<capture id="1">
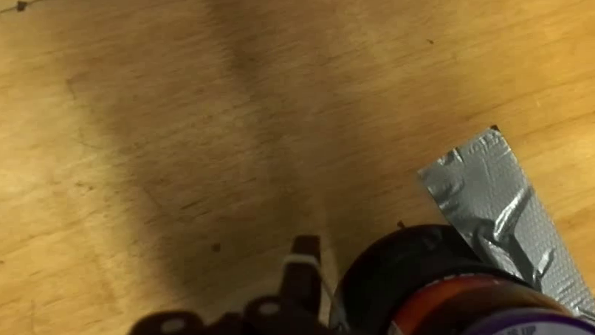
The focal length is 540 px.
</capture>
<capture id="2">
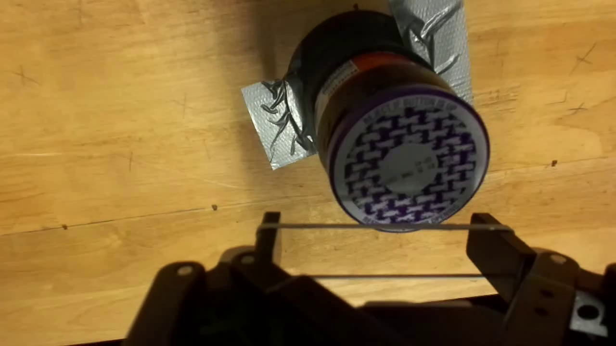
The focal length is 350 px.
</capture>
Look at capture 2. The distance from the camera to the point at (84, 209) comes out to 30.4 centimeters.
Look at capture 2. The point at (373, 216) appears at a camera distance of 14.9 centimeters.
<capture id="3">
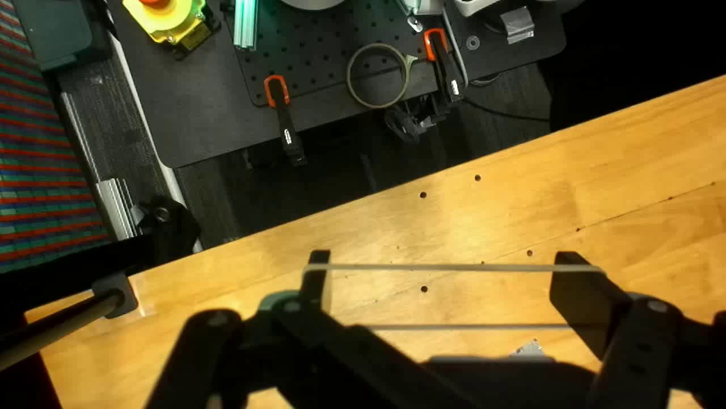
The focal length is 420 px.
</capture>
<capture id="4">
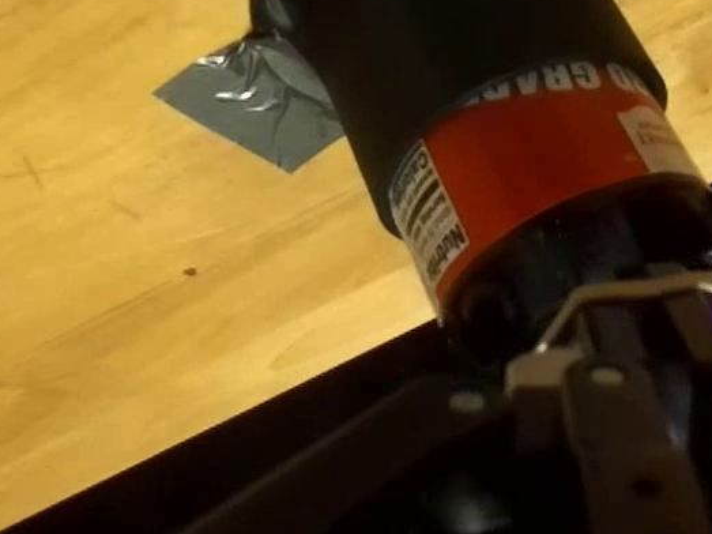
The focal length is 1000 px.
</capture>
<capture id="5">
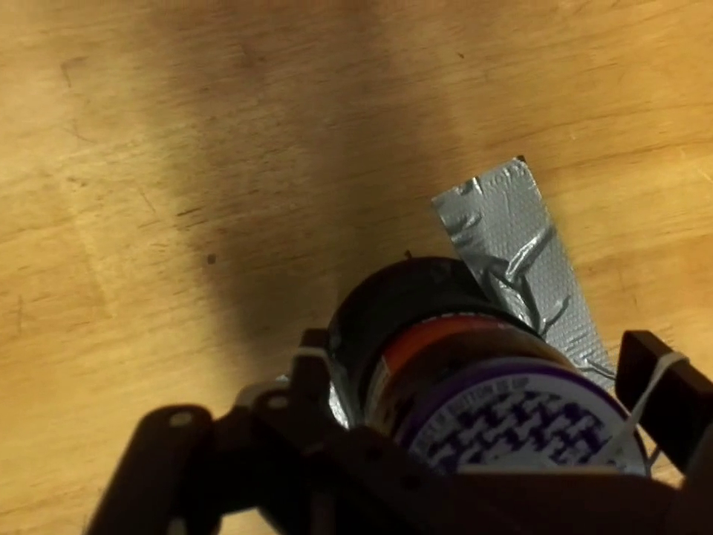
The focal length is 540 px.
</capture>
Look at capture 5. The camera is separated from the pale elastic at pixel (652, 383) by 13.9 centimeters.
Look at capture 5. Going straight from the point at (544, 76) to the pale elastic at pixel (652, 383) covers 16.1 centimeters.
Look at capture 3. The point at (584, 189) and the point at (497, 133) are 84.0 centimeters apart.
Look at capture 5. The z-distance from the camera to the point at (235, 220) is 25.3 centimeters.
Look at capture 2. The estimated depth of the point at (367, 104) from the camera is 12.7 centimeters.
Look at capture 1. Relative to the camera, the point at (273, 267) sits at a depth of 26.9 centimeters.
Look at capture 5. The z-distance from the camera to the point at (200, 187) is 25.0 centimeters.
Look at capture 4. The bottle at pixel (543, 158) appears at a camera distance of 21.0 centimeters.
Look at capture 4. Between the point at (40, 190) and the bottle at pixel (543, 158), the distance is 17.0 centimeters.
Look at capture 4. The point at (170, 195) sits 34.0 centimeters from the camera.
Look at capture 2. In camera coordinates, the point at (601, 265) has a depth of 35.5 centimeters.
